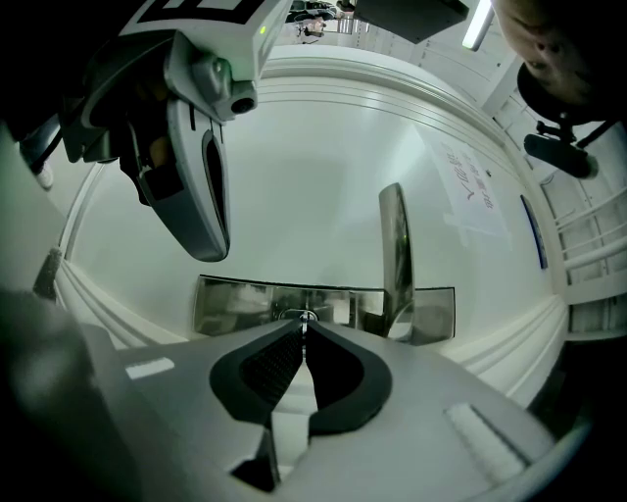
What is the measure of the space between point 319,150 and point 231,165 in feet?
0.481

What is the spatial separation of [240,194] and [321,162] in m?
0.130

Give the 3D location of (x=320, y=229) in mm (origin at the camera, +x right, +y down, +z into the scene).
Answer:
(11, -20, 176)

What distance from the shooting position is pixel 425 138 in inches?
9.80

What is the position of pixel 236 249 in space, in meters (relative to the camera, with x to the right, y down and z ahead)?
(-0.091, 0.004, 0.167)

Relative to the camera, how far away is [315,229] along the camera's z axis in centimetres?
17.6

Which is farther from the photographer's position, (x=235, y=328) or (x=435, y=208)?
(x=435, y=208)

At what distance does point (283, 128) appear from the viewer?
0.773 ft

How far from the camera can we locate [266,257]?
0.542 feet

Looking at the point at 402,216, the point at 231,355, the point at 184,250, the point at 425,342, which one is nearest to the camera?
the point at 231,355

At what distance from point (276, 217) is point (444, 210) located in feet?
0.858

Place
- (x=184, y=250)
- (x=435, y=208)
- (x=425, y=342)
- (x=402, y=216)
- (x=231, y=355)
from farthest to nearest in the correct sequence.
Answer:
(x=435, y=208)
(x=184, y=250)
(x=425, y=342)
(x=402, y=216)
(x=231, y=355)

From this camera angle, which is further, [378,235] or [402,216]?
[378,235]

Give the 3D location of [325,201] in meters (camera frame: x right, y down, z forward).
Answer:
(0.019, -0.059, 0.188)

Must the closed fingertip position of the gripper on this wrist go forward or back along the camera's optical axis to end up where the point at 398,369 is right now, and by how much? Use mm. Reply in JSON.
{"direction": "back", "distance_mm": 54}

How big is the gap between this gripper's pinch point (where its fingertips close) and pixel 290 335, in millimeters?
18

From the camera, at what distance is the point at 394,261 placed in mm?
101

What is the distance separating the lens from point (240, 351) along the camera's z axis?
6.5cm

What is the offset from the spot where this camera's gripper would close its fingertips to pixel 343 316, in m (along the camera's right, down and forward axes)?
(0.040, 0.020, 0.036)

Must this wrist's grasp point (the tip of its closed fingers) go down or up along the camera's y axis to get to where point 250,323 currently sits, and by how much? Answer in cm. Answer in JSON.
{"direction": "down", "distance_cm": 2.8}

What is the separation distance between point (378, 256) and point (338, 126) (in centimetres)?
25.8

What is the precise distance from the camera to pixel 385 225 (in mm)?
117

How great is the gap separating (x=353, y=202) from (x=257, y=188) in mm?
134

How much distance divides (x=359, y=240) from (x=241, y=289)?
0.481ft

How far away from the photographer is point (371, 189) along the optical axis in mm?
195

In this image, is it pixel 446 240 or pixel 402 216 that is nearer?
pixel 402 216

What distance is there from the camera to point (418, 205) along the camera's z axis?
190 mm
